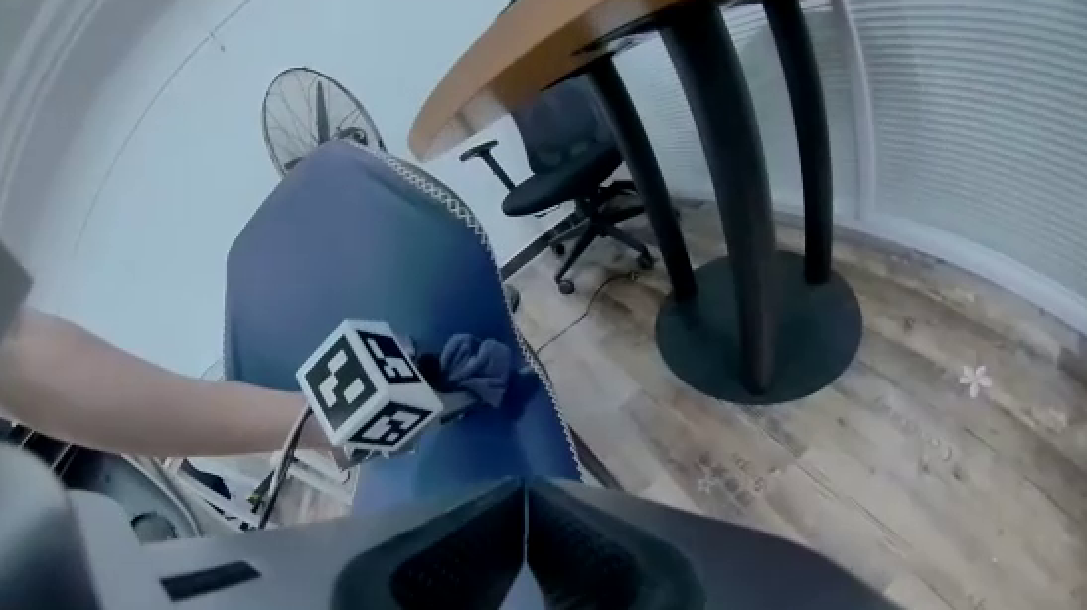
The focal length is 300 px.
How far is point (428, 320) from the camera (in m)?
0.341
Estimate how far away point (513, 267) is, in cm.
170.8
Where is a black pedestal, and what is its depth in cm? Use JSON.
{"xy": [706, 334], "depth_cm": 75.2}
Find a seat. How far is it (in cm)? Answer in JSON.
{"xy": [569, 142], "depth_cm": 125.0}
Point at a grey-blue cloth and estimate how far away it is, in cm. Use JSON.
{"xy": [473, 364], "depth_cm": 32.7}
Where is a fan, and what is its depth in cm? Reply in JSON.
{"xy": [309, 110], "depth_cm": 77.8}
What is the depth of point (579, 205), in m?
1.166
